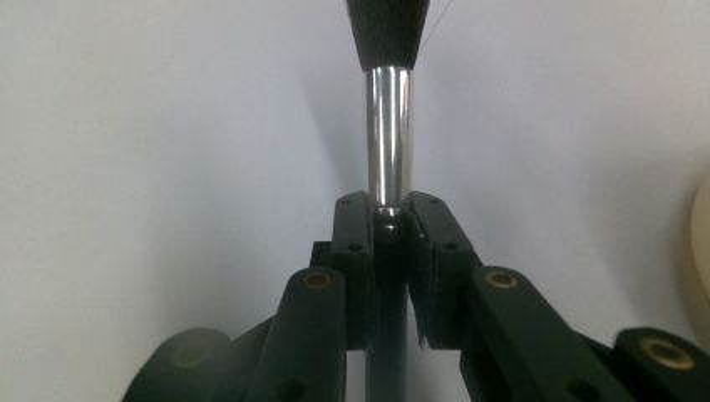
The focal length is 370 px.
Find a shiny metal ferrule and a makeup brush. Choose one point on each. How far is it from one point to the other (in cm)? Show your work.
Shiny metal ferrule: pixel (387, 79), depth ~ 8.3 cm
Makeup brush: pixel (385, 20), depth ~ 8.0 cm
Offset across the image ~ 1.2 cm
Depth offset = 8.3 - 8.0 = 0.3 cm
Total distance = sqrt(offset across the image**2 + depth offset**2) = sqrt(1.2**2 + 0.3**2) = 1.2 cm
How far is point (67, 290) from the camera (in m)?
0.144
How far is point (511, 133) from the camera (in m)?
0.155
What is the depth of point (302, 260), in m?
0.143
